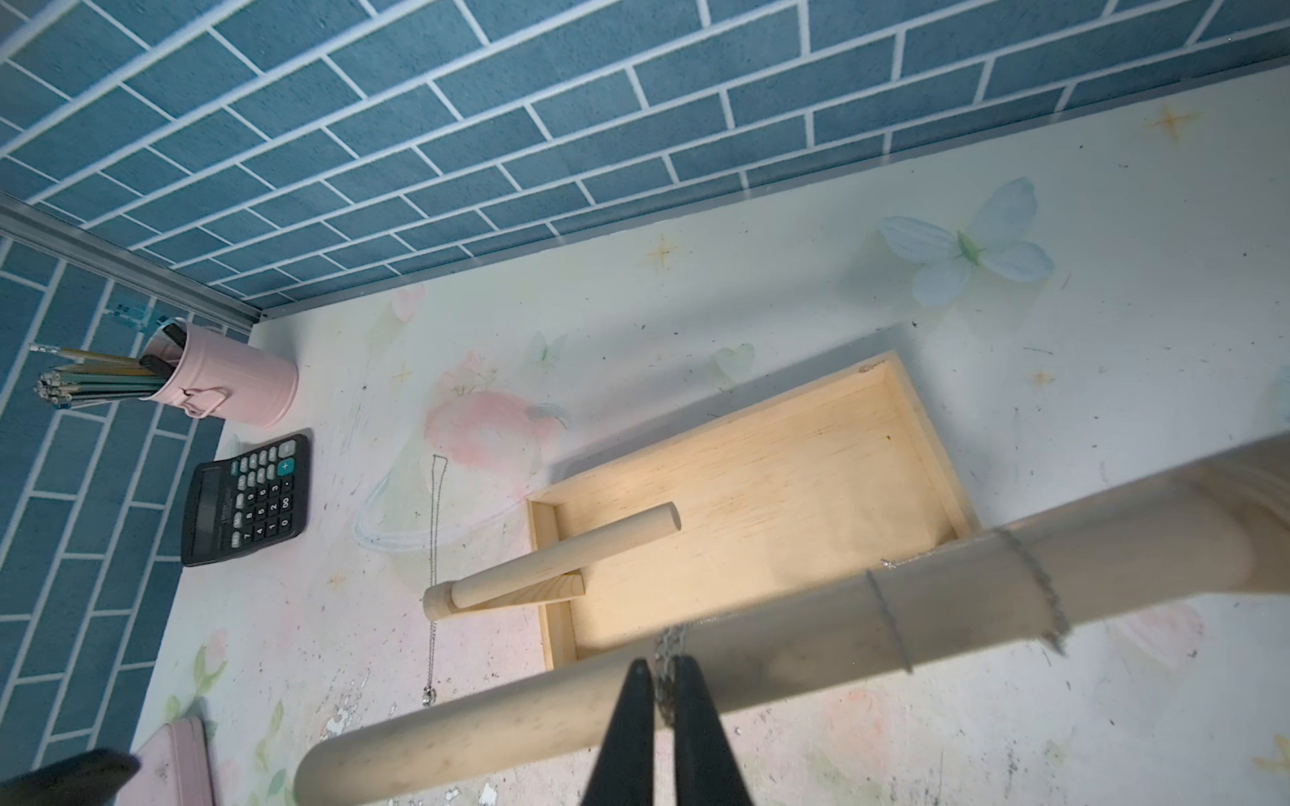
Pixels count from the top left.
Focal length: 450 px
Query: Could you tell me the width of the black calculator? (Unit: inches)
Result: 6.2 inches
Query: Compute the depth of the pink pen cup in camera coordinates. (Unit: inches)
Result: 20.9 inches
